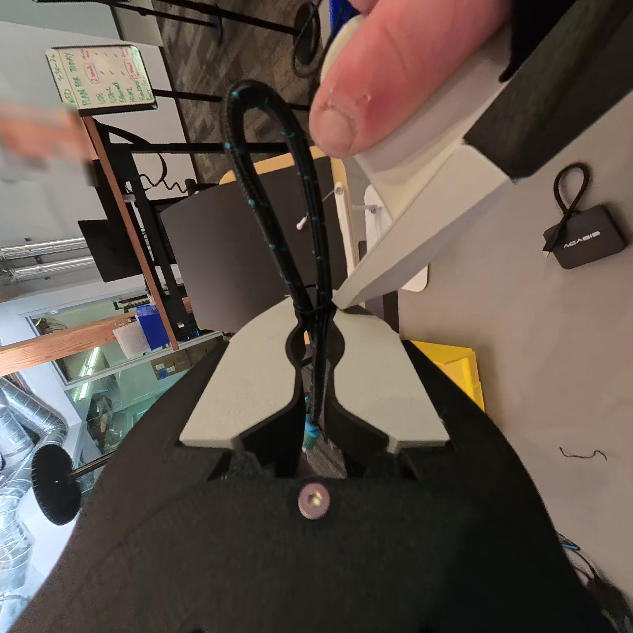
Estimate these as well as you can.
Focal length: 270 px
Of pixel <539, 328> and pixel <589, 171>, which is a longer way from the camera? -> Between pixel <539, 328> and pixel <589, 171>, the object deeper in the scene is pixel <539, 328>.
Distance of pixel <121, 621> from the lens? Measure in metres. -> Pixel <121, 621> lies at roughly 0.037 m from the camera.
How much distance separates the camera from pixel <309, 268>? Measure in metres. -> The distance between the lens and pixel <309, 268> is 0.490 m.
